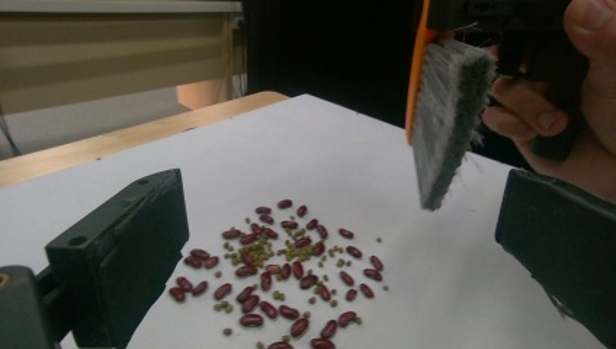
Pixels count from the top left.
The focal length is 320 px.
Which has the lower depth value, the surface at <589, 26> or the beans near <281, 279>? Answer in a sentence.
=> I'd say the surface at <589, 26>.
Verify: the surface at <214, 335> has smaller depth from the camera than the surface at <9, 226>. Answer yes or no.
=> yes
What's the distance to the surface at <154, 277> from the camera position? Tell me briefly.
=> Somewhere near 7.2 centimetres.
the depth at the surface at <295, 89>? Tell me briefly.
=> Roughly 125.4 centimetres from the viewpoint.
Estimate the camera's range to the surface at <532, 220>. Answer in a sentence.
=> I'd estimate 8.2 centimetres.
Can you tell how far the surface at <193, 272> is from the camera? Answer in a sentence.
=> That's 25.2 centimetres.
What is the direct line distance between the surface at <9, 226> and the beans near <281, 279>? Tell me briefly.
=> Around 24.4 centimetres.
